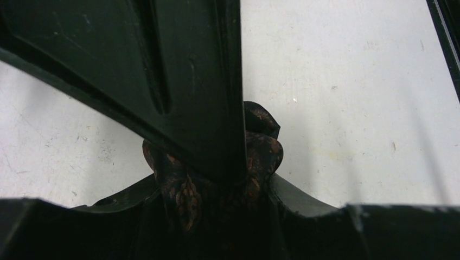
fingertip distance (the fabric at column 217, row 216) - 5.9cm
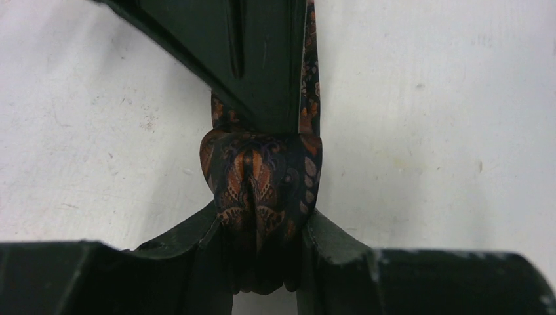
fingertip distance (the fabric at column 261, row 167) - 5.6cm
